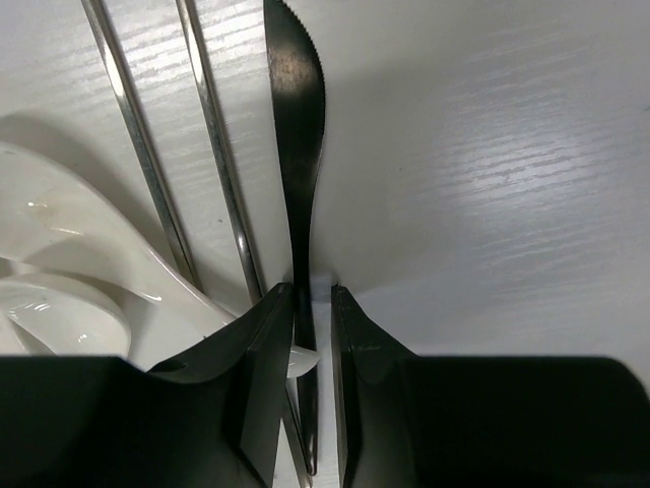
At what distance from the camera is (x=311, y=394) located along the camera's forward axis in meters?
0.177

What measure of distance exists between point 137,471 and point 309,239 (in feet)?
0.320

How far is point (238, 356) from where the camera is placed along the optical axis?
81mm

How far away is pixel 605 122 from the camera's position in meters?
0.116

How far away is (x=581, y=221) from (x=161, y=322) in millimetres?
158

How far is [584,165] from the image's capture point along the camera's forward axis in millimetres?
123

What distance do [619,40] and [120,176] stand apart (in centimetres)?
14.8

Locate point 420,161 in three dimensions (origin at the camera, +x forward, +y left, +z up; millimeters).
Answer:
(123, -30, 27)

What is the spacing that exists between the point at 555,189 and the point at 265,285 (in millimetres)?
104

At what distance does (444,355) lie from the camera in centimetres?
16.7

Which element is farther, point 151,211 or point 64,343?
point 64,343

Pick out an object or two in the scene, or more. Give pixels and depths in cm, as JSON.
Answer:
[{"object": "dark knife", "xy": [297, 102], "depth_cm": 11.3}]

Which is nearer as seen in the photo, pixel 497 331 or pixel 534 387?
pixel 534 387

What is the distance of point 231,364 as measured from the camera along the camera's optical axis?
2.95 inches

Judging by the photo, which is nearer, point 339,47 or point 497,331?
point 339,47

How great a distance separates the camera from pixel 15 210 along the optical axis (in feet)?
0.433

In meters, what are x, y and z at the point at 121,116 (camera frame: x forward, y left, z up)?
(0.116, 0.060, 0.038)

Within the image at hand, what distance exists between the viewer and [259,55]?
10.7 centimetres
